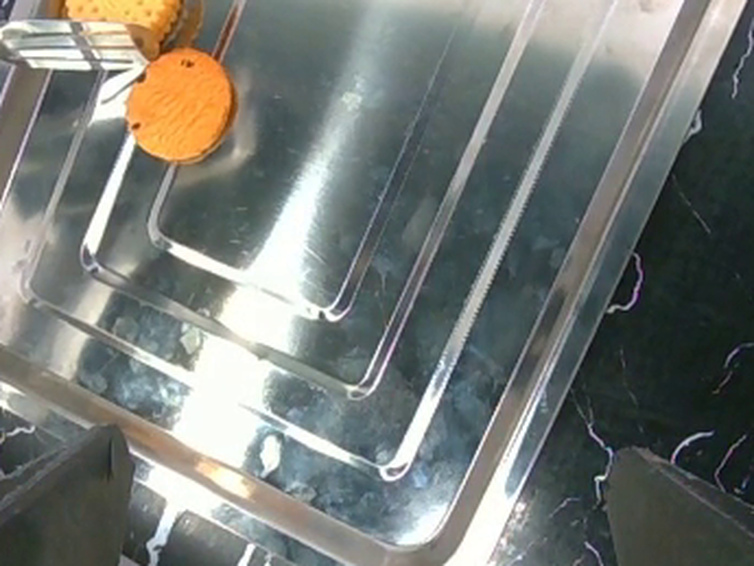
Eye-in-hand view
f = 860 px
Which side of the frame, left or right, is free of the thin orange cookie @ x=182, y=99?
Right
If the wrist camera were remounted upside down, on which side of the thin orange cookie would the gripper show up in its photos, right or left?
Left
